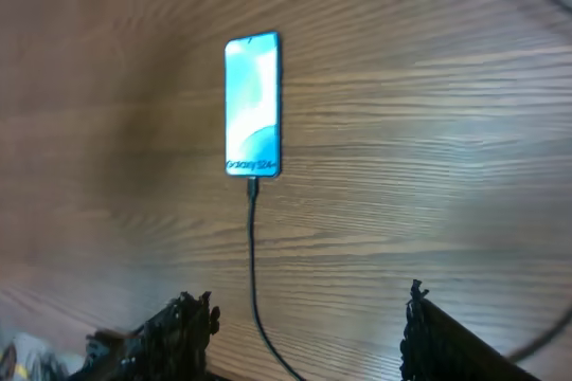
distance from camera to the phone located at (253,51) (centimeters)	38.2
